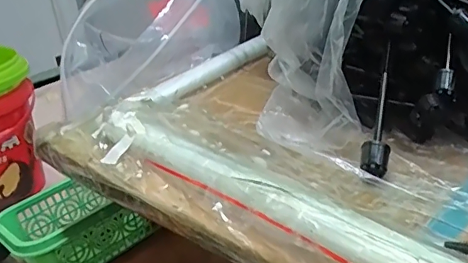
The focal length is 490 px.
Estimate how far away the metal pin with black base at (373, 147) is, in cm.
27.8
